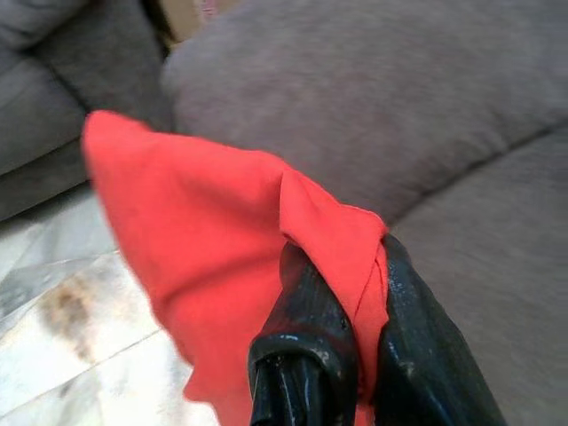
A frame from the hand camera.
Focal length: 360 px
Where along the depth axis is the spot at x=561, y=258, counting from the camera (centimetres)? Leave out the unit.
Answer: 28.6
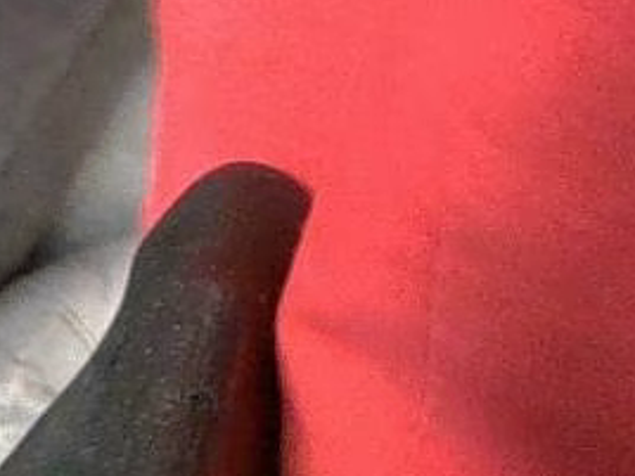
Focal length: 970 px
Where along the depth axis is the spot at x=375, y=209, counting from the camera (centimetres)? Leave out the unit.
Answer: 6.9
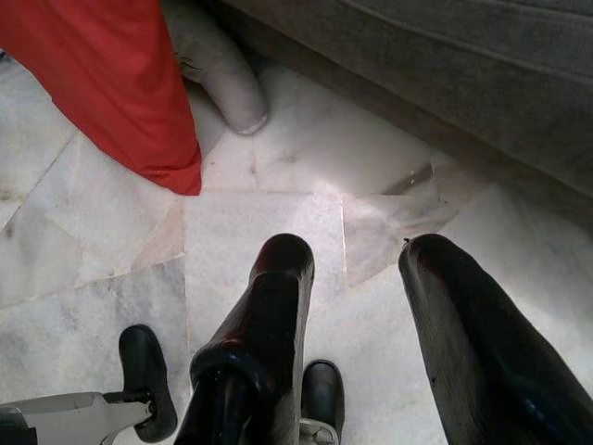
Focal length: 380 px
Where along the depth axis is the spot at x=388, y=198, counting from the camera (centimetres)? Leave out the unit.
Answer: 67.0
